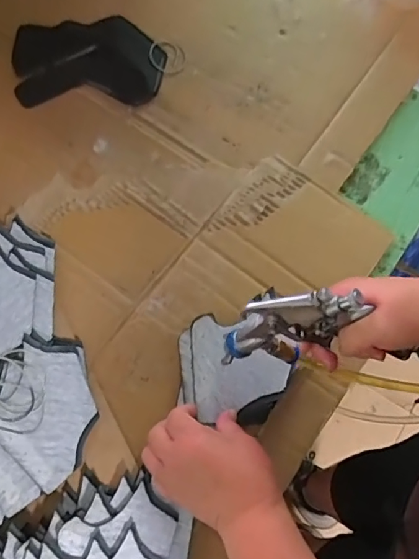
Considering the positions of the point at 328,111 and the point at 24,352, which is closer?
the point at 24,352

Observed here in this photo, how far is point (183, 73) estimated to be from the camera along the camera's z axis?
0.639m

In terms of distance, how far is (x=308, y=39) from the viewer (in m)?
0.672

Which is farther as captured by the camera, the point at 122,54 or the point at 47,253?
the point at 122,54

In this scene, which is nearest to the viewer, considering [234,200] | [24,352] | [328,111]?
[24,352]

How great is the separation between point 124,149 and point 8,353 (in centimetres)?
27.6

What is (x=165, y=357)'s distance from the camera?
20.05 inches

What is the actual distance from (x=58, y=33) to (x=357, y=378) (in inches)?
22.10

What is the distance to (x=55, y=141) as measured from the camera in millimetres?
583

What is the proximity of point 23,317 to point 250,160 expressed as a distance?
1.067 feet

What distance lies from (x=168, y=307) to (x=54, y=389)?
0.148 metres

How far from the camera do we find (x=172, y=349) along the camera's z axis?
0.514m

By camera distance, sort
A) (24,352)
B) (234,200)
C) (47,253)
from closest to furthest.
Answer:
(24,352) → (47,253) → (234,200)

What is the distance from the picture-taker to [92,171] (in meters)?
0.575

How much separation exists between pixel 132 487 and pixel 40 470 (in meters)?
0.089

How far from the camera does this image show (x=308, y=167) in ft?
1.986

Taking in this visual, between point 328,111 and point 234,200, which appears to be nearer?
point 234,200

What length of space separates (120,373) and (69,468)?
4.18 inches

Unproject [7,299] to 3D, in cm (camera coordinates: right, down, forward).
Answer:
(-21.1, 2.2, 48.5)

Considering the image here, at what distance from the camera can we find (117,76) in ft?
2.039

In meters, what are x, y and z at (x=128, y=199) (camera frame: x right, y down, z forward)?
(-0.097, -0.090, 0.567)

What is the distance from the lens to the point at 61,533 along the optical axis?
0.413 meters

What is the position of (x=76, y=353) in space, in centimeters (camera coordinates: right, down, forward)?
(-13.8, 7.8, 48.2)
